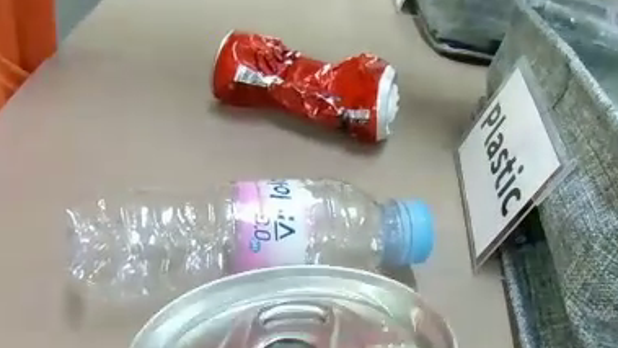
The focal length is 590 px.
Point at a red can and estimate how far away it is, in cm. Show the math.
Position in the image: (351, 97)
Opposite edges: (217, 56), (397, 106)
Apparent size = √((397 − 217)² + (106 − 56)²) = 187 px
Actual size ≈ 12.8 cm
Depth = focal length × actual size / apparent size = 590 × 12.8 / 187 = 40.4 cm
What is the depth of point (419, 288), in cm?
29.8
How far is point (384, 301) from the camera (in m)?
0.120
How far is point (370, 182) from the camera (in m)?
0.363
